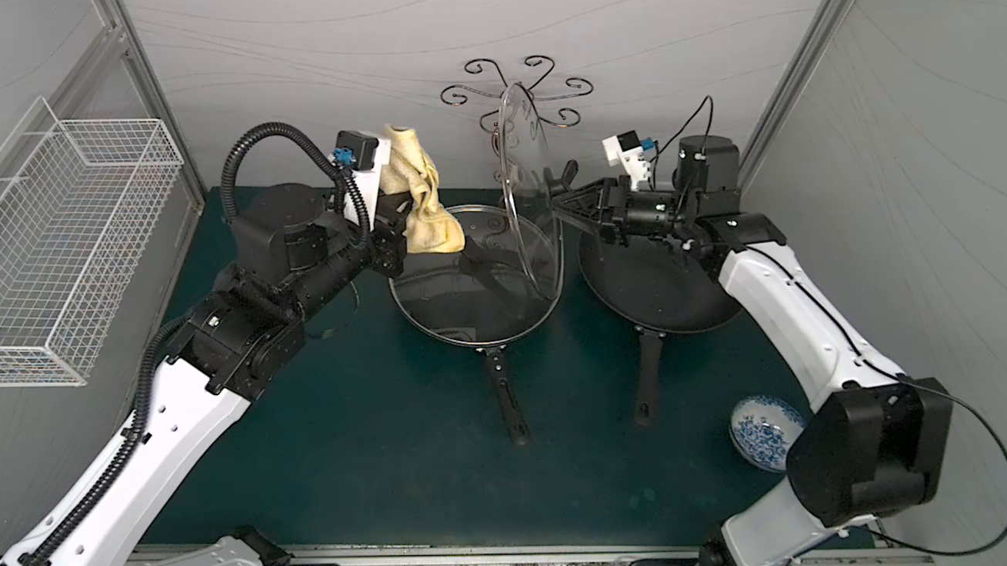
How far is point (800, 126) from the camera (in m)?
1.067
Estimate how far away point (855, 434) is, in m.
0.438
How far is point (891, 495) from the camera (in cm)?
46.3
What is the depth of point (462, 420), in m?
0.907
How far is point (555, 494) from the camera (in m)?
0.842
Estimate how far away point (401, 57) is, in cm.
102.1
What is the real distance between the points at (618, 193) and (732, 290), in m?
0.176
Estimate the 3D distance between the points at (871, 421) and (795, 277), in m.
0.154
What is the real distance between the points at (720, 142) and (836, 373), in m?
0.289
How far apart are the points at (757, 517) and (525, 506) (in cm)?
32.1
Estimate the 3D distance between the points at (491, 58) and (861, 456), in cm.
80.1
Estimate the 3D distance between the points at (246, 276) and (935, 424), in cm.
57.0
